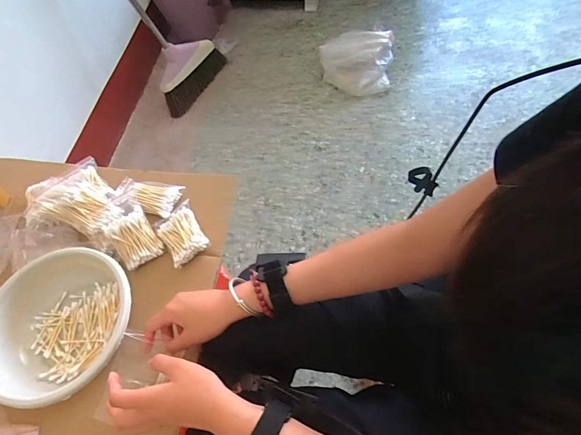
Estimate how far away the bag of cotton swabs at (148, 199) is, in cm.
55.7
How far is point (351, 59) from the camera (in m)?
1.228
